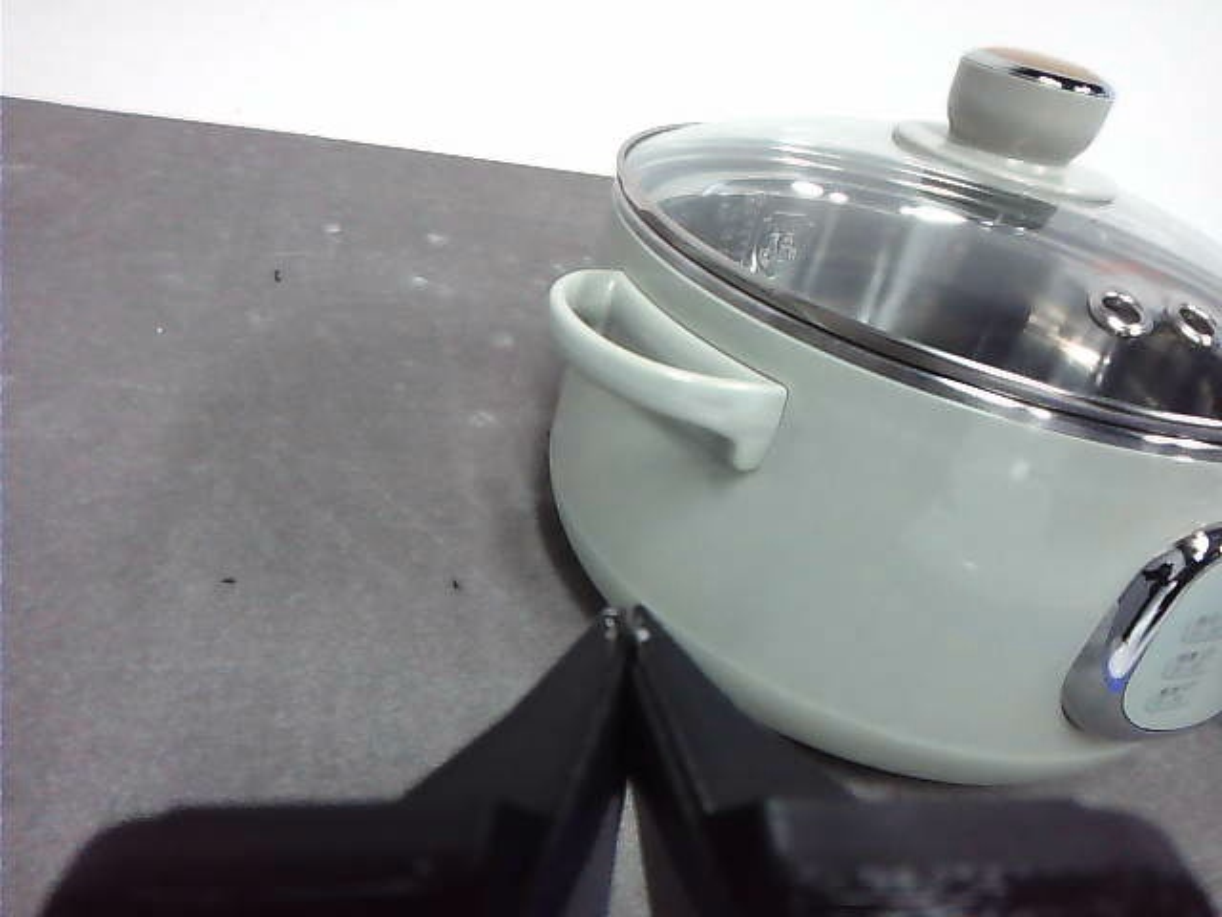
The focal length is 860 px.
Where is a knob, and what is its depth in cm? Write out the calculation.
Location: (1024, 106)
Edges: (954, 85), (1098, 128)
Size in the image = sqrt((1098 - 954)^2 + (128 - 85)^2) = 150 px
Actual size ≈ 4.4 cm
Distance from the camera = focal length * actual size / size in the image = 860 * 4.4 / 150 = 25.2 cm
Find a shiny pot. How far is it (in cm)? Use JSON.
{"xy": [888, 425], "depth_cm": 20.4}
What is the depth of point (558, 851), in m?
0.078
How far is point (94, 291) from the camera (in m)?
0.429
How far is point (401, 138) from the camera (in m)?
0.723
